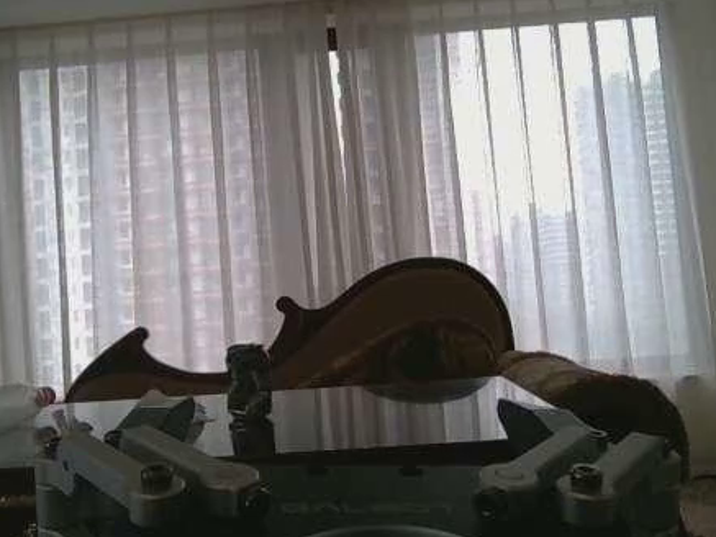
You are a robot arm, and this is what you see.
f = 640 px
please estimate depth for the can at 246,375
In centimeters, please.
82.8 cm.
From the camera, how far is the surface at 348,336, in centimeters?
228.5 cm.
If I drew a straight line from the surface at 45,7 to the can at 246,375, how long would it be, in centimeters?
246.6 cm.
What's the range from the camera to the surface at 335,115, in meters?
2.956 m.
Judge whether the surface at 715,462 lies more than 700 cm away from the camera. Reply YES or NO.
NO.
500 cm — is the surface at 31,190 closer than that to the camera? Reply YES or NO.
YES.
